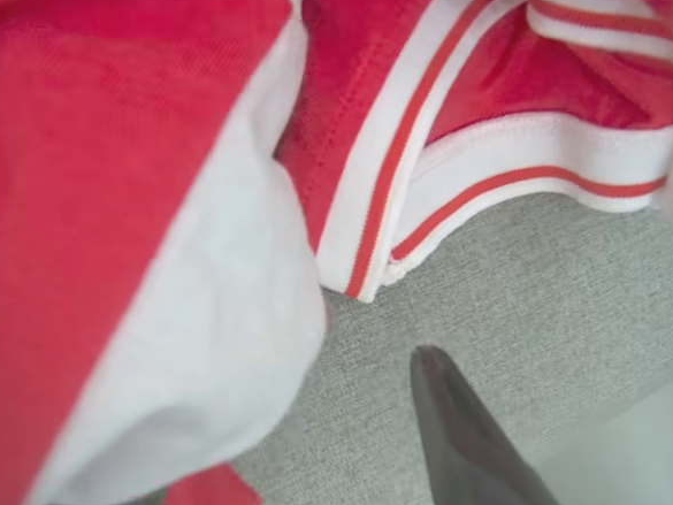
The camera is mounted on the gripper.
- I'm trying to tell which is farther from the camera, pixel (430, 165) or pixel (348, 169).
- Pixel (430, 165).
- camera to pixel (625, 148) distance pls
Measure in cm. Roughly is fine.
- ~15 cm.
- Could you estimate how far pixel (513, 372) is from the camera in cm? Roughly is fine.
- ~18 cm.
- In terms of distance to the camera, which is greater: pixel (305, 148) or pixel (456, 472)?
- Pixel (305, 148).
